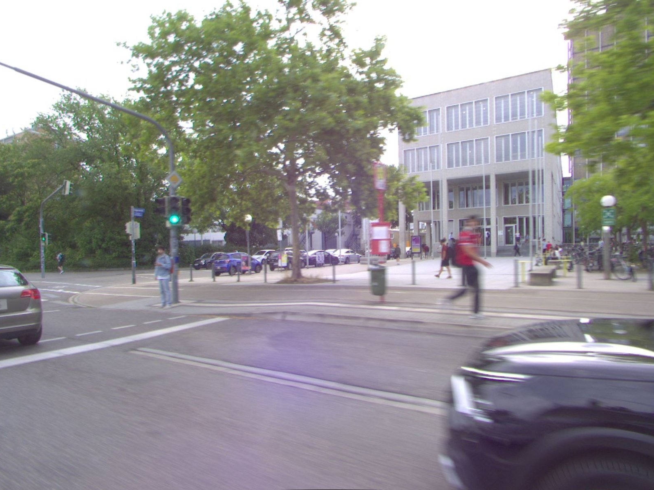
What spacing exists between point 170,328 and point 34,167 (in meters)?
40.2

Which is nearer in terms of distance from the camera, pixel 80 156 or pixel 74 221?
pixel 80 156

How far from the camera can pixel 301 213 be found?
773 inches

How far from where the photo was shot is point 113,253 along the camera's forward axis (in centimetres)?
3630

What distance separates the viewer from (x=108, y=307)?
12.5m

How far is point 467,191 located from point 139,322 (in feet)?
186

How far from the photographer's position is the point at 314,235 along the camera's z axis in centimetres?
7482

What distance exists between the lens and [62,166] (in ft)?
105

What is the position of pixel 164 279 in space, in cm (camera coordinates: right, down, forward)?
(-475, 96, 1178)

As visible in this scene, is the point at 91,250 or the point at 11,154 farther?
the point at 11,154

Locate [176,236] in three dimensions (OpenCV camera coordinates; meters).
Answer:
(-14.92, -0.84, 39.86)

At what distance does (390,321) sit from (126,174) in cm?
3162

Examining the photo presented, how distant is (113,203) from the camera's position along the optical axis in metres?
36.3

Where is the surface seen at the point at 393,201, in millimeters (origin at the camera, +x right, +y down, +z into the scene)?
(3074, -1926, 18655)

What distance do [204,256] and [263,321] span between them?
3554 cm

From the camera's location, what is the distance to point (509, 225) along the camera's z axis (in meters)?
49.5

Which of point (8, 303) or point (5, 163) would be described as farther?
point (5, 163)

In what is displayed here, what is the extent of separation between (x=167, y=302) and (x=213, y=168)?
265 inches

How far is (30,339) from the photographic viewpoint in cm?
705

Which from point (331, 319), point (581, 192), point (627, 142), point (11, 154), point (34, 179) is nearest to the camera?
point (331, 319)

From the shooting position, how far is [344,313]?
27.6ft

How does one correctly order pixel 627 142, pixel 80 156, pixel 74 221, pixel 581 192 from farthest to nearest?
pixel 74 221, pixel 80 156, pixel 581 192, pixel 627 142

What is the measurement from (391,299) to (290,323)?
9.78 ft
